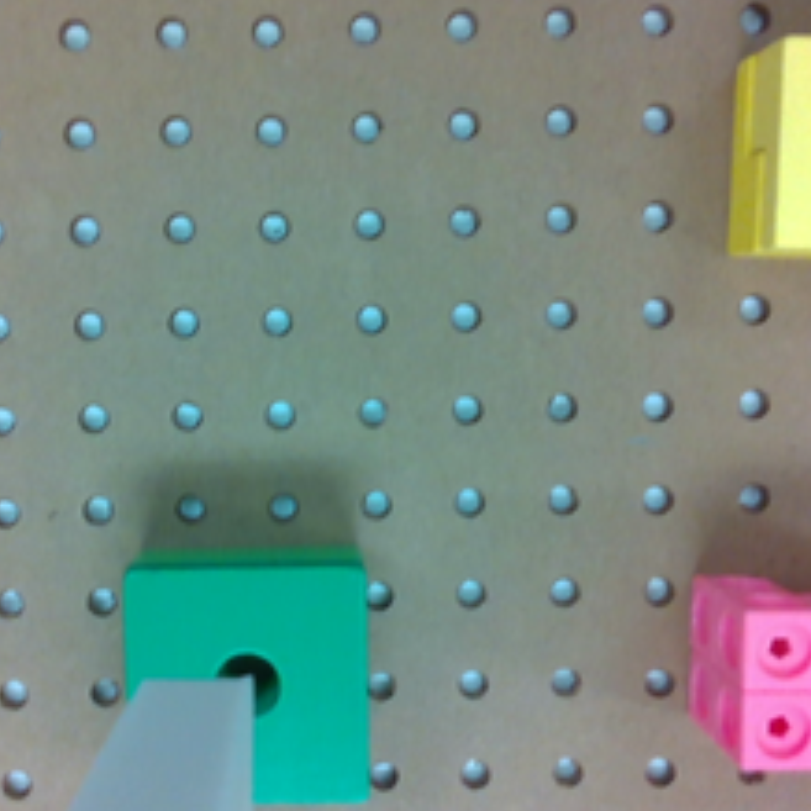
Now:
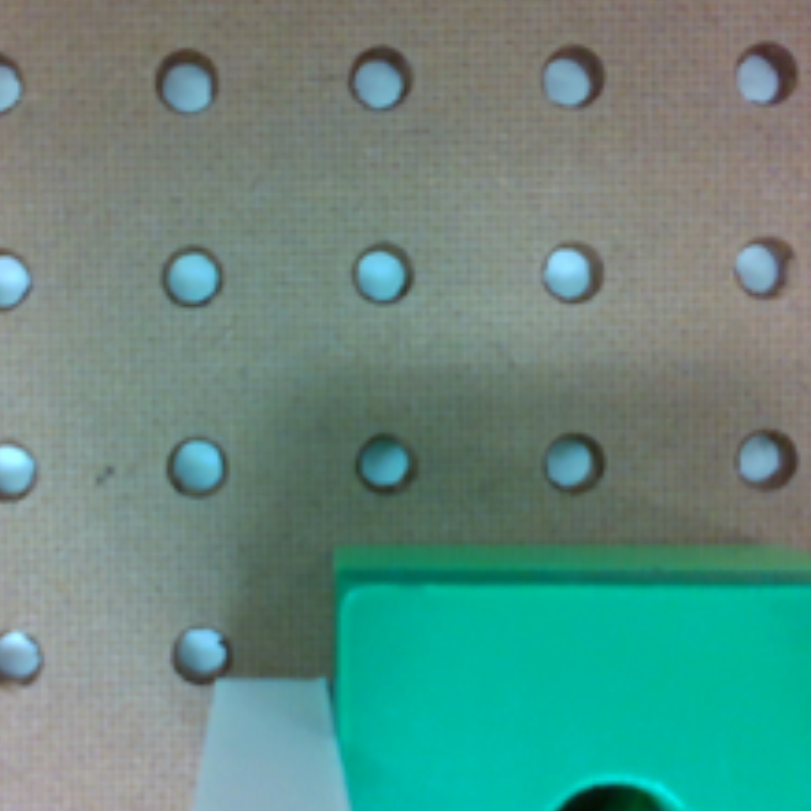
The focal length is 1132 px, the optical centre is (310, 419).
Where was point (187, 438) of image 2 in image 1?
[93, 495]
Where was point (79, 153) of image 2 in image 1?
[38, 359]
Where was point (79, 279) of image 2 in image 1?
[38, 420]
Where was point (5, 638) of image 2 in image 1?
[5, 594]
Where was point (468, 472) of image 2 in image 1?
[231, 512]
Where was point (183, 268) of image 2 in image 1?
[89, 413]
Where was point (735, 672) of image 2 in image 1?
[316, 607]
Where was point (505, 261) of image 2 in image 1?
[247, 410]
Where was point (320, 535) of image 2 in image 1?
[159, 543]
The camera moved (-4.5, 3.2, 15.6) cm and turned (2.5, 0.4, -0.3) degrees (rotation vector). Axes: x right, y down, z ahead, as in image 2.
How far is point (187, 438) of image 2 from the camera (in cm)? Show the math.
In image 1: (93, 495)
Lens distortion: small
Without the rotation = (93, 495) rotated by (-2.5, -0.4, 0.3) degrees = (83, 544)
Shift in y = 544 − 438 = 106 px
Pixels from centre = 544 − 419 = 125 px
Depth = (focal length × move down − pixels from centre × move ahead) ÷ shift = (1132 × 3.2 − 125 × 15.6) ÷ 106 = (3622.4 − 1950) ÷ 106 = 1672.4 ÷ 106 = 15.8 cm
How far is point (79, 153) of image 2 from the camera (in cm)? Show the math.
In image 1: (38, 359)
Lens distortion: small
Without the rotation = (38, 359) rotated by (-2.5, -0.4, 0.3) degrees = (30, 407)
Shift in y = 407 − 153 = 254 px
Pixels from centre = 407 − 419 = -12 px
Depth = (focal length × move down − pixels from centre × move ahead) ÷ shift = (1132 × 3.2 − (-12) × 15.6) ÷ 254 = (3622.4 − (-187.2)) ÷ 254 = 3809.6 ÷ 254 = 15.0 cm
